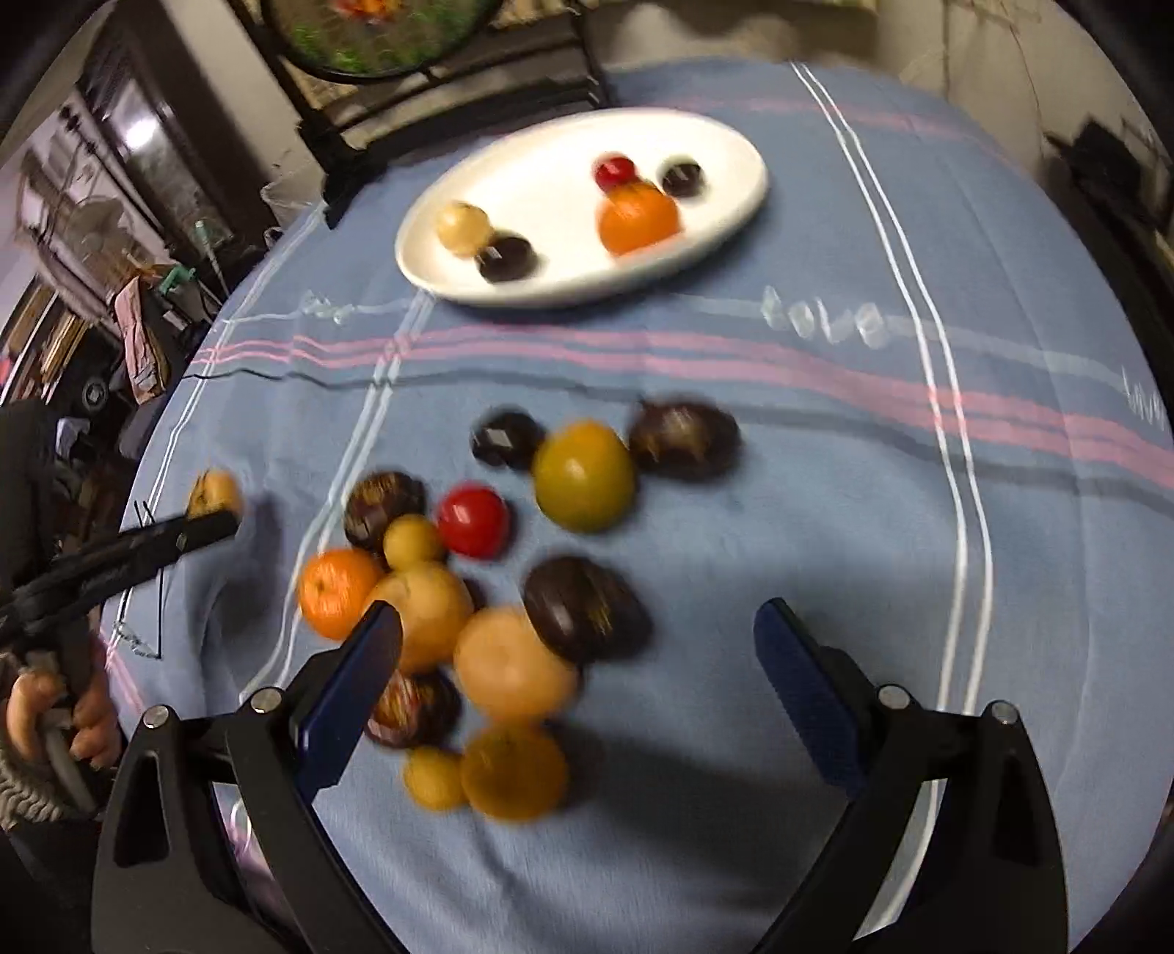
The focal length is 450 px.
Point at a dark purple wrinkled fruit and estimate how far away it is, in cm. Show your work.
Position in the image: (674, 439)
Opposite edges: (628, 440), (740, 440)
Span in pixels = 740 - 628 = 112 px
Actual span ≈ 4.2 cm
Distance = focal length * actual span / span in pixels = 450 * 4.2 / 112 = 16.9 cm
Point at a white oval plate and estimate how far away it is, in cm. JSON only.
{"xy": [532, 180], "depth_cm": 31.4}
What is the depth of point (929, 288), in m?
0.18
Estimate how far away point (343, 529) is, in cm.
22.4
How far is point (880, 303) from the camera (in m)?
0.19
